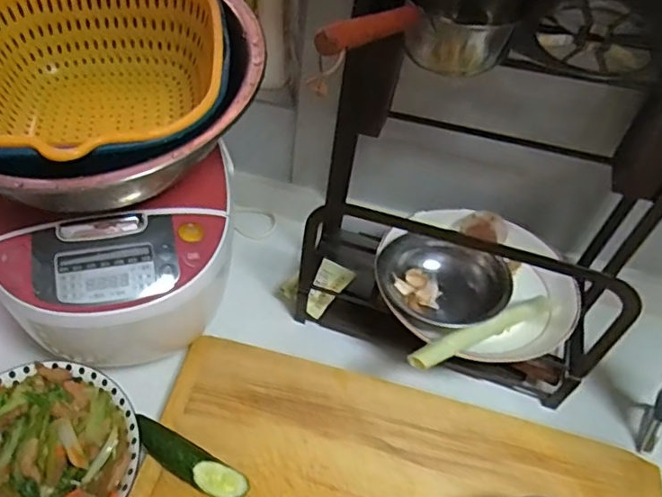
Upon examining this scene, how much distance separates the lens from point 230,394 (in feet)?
2.014

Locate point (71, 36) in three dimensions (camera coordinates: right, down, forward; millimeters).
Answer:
(-269, -219, 564)

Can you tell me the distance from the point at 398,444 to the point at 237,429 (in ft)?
0.534

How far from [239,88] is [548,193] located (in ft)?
1.465

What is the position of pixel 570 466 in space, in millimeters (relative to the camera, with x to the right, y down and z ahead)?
(226, 216, 629)

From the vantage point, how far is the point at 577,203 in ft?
2.501

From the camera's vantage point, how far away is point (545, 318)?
65.5 cm

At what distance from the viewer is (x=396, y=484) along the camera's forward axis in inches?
22.93

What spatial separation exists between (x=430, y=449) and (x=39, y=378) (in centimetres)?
40.5

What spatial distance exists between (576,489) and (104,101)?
594 mm

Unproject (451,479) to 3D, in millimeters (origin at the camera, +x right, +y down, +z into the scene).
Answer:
(110, 224, 595)

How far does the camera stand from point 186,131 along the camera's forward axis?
440 millimetres

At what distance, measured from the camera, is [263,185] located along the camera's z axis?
0.782 m

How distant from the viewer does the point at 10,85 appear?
52.6 cm

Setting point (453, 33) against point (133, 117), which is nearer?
point (453, 33)

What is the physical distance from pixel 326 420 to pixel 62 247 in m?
0.319

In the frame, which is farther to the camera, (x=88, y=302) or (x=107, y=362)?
(x=107, y=362)

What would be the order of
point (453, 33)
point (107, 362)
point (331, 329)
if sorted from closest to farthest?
point (453, 33) < point (107, 362) < point (331, 329)

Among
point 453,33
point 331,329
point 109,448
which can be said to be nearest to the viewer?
point 453,33

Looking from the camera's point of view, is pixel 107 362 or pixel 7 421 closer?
pixel 7 421

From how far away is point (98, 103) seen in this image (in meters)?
0.563

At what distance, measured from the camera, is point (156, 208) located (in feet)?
1.673

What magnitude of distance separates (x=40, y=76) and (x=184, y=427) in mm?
395
